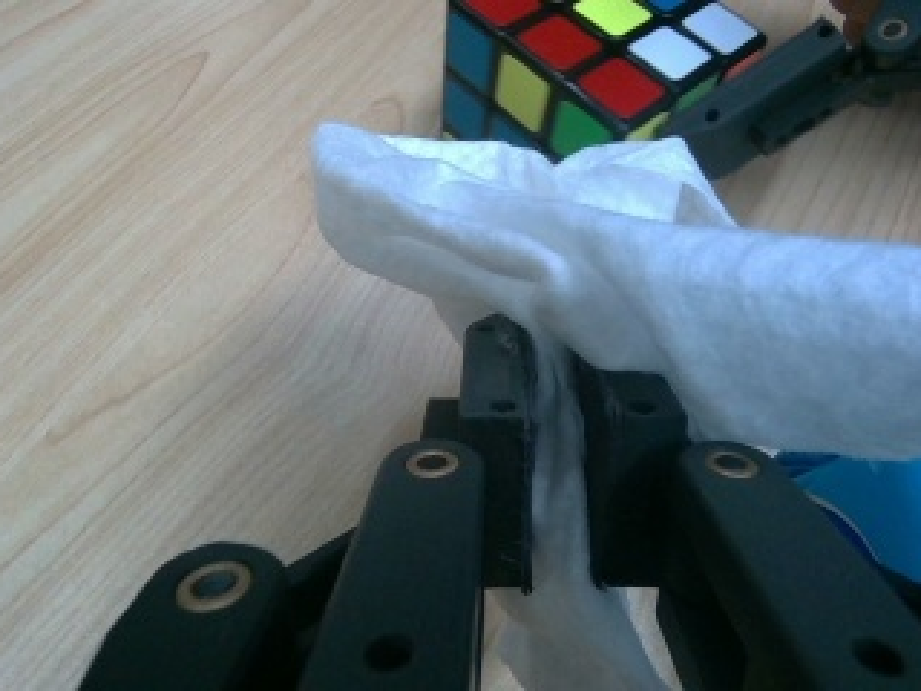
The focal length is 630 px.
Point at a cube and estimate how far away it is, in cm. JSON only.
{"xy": [568, 73], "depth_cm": 14.6}
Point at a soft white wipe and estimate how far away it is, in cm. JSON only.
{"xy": [861, 349], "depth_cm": 7.3}
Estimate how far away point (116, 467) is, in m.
0.141
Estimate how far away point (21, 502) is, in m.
0.135
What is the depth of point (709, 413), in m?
0.088
